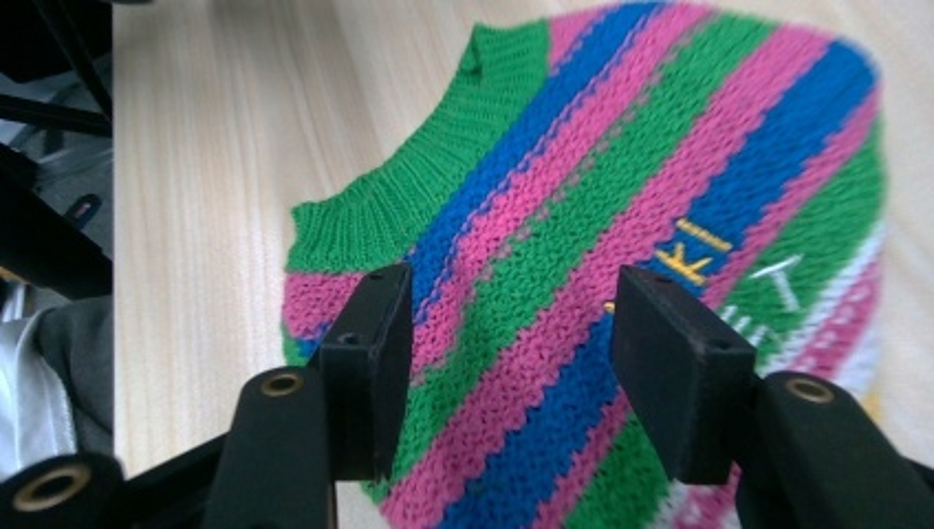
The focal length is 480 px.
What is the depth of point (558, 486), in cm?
10.2
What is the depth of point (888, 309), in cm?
11.8
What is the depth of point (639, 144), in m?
0.130
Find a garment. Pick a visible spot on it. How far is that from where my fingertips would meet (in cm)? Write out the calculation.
Where the fingertips would meet: at (504, 292), depth ≈ 11.2 cm
Garment: at (646, 135), depth ≈ 13.2 cm
Ahead = object depth − fingertip depth = 13.2 − 11.2 = 2.0 cm
Right of the fingertips ≈ 4.1 cm
Down from the fingertips ≈ -4.2 cm
Distance = √(ahead² + right² + down²) = √(2.0² + 4.1² + (-4.2)²) = 6.2 cm
